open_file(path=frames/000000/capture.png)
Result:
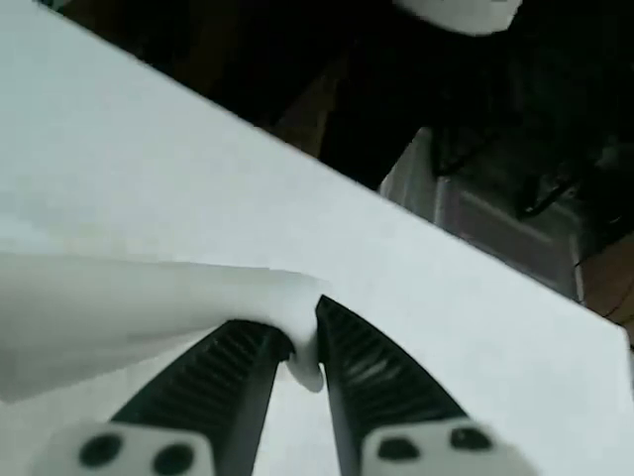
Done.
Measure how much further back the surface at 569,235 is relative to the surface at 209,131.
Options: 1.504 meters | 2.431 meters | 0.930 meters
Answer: 1.504 meters
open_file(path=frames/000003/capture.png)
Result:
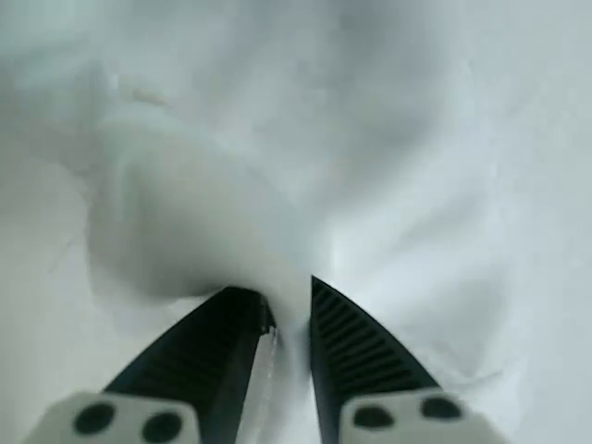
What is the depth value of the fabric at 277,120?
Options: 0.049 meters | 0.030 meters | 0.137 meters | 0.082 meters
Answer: 0.137 meters
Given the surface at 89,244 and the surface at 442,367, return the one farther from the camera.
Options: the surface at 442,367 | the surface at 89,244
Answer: the surface at 442,367
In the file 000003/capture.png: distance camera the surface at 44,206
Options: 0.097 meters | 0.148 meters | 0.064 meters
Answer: 0.148 meters
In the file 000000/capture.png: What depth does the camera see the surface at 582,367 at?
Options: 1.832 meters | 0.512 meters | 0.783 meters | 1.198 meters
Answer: 0.512 meters
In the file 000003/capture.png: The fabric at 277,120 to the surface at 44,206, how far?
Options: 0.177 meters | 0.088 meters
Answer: 0.088 meters
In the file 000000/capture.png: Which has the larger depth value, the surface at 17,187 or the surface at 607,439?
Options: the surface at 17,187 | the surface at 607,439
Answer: the surface at 607,439
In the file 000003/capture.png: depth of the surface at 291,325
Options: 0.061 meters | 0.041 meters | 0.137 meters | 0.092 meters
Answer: 0.137 meters
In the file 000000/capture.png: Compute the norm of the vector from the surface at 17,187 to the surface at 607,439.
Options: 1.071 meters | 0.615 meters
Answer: 0.615 meters
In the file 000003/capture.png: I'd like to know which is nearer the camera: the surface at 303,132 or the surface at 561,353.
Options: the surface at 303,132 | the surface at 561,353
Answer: the surface at 303,132
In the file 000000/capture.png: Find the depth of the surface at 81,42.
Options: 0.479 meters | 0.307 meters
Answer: 0.479 meters
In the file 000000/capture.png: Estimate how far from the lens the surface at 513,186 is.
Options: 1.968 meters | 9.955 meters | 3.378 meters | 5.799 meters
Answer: 1.968 meters
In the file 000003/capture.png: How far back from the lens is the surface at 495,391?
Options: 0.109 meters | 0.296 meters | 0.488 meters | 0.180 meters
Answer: 0.180 meters
